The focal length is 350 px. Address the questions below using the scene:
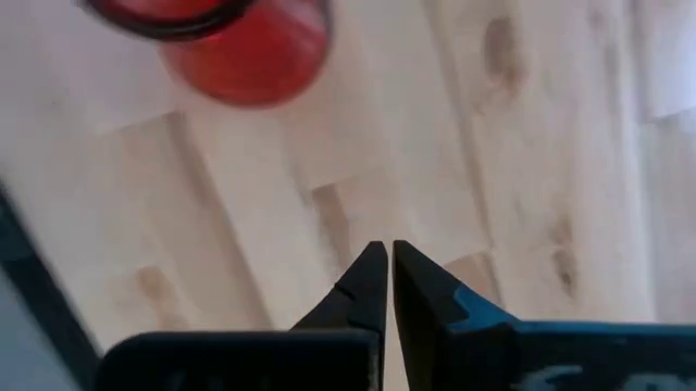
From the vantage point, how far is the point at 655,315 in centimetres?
21.8

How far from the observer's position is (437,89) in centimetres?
17.4

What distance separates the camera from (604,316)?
215 millimetres

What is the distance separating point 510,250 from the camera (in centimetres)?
19.9

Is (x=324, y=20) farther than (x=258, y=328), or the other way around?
(x=258, y=328)

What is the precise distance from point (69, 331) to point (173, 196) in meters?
0.10

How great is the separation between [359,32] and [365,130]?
4.6 cm

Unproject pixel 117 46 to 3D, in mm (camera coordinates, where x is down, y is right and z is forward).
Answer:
(-67, -107, 157)

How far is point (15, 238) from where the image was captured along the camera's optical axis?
0.17 metres

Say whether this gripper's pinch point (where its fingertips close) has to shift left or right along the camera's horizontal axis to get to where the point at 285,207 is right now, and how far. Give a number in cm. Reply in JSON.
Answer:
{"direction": "left", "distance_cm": 4.6}

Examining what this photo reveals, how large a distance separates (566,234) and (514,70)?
9.7 cm

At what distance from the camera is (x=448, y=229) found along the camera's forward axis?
0.19 meters

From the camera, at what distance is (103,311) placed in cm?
18.6

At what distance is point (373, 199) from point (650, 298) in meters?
0.18

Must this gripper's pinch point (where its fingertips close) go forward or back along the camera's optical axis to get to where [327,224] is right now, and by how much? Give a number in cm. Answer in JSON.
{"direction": "forward", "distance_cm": 7.7}

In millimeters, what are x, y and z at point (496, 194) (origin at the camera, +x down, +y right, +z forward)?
(0, 76, 190)

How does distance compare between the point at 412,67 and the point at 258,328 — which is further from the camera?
the point at 258,328

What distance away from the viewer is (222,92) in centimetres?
16.3

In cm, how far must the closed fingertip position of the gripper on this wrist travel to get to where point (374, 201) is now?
7.7

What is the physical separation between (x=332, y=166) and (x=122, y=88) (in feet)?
0.34

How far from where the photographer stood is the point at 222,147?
0.17 m

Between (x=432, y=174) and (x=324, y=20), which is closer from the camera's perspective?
(x=324, y=20)

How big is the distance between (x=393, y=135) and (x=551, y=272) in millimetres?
124

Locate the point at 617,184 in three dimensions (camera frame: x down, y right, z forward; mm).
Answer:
(-6, 145, 195)

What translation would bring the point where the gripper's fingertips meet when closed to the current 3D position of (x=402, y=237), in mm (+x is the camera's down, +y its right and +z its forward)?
(4, 15, 82)
